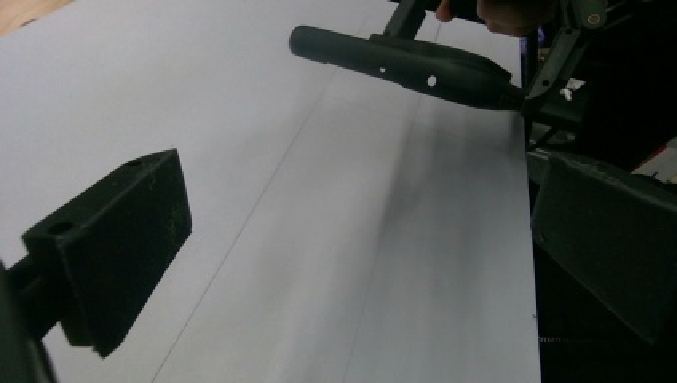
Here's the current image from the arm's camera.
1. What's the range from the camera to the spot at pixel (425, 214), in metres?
The depth is 0.264 m.
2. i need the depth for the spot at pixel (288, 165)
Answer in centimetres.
Roughly 27.5 cm from the viewpoint.
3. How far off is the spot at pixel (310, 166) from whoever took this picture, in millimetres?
Around 278 mm.
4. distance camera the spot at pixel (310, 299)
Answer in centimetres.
Somewhere near 21.1 cm.
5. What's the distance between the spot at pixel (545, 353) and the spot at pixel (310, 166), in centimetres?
It comes to 20.6 cm.
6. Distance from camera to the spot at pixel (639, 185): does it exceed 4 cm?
yes
